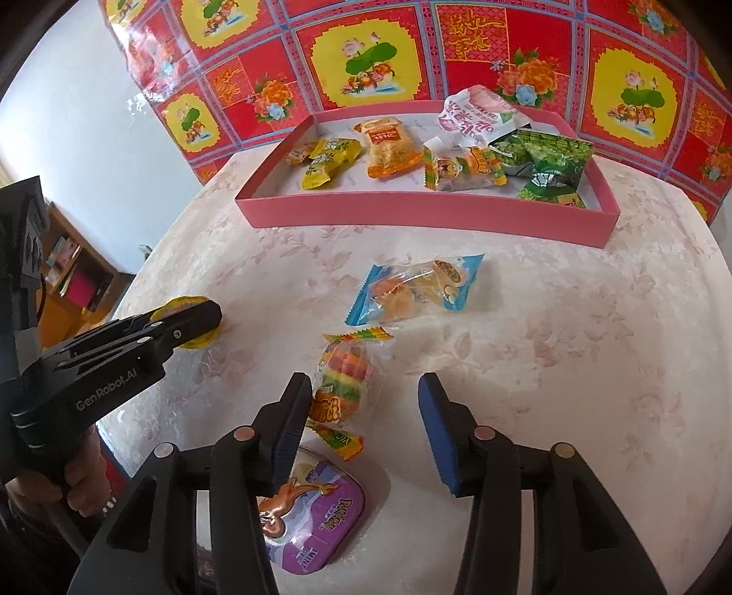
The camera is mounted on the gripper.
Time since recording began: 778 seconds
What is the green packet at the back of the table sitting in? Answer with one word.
Box

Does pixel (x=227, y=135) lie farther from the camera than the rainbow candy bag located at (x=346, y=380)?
Yes.

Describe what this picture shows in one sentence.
Black grippers reach over a pale floral table with wrapped snacks, a purple tin and a pink box holding more snack packets, in front of a bright red patterned covering.

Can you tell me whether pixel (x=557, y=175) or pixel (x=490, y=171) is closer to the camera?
Pixel (x=557, y=175).

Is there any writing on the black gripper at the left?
Yes, the gripper at the left has writing on it.

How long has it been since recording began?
It has been 778 seconds since recording began.

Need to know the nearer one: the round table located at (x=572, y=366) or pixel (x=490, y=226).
The round table located at (x=572, y=366).

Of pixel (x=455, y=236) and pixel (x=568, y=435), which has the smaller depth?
Pixel (x=568, y=435).

